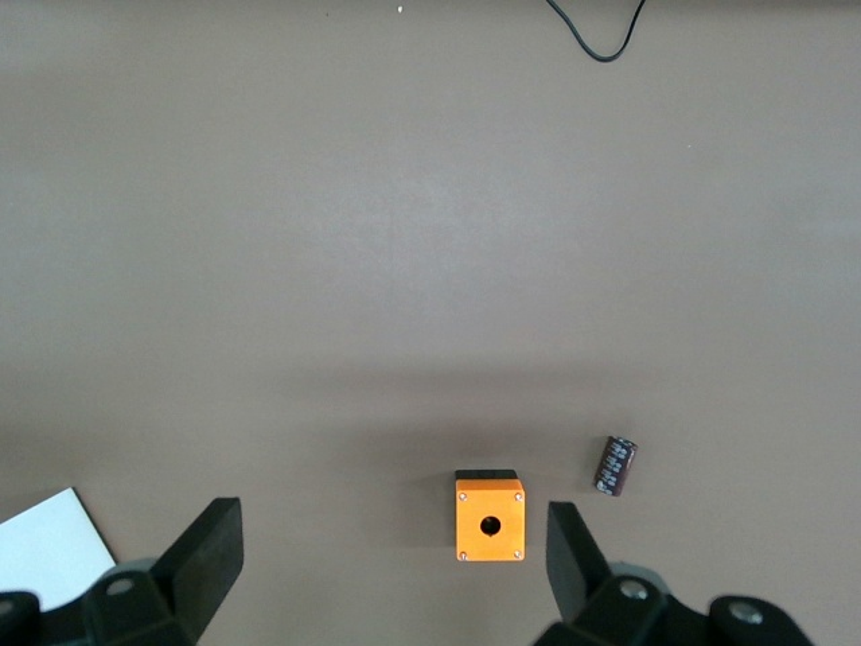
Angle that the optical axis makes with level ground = 85 deg
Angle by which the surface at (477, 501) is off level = 4 deg
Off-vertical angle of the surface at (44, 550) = 1 deg
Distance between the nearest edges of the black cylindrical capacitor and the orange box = 0.09 m
